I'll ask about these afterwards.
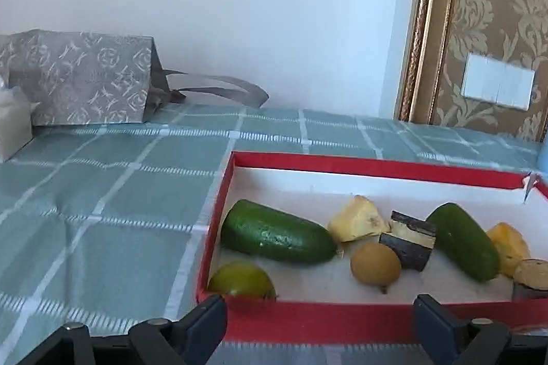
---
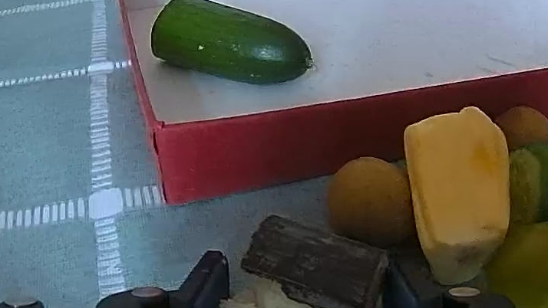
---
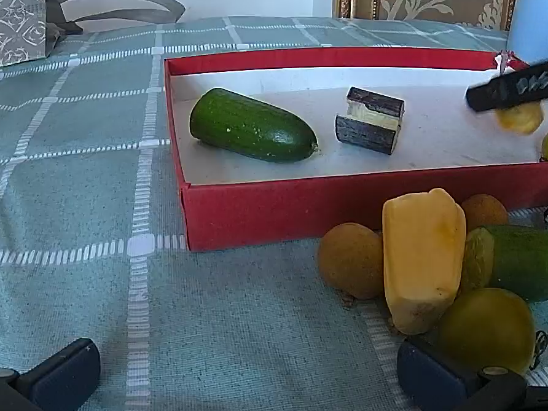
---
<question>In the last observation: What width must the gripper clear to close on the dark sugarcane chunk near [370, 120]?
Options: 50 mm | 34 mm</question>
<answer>34 mm</answer>
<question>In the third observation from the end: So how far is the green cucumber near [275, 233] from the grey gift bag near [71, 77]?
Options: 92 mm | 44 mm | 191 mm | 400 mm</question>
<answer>400 mm</answer>
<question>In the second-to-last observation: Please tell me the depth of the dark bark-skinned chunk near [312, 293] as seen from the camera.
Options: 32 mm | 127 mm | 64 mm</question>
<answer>127 mm</answer>
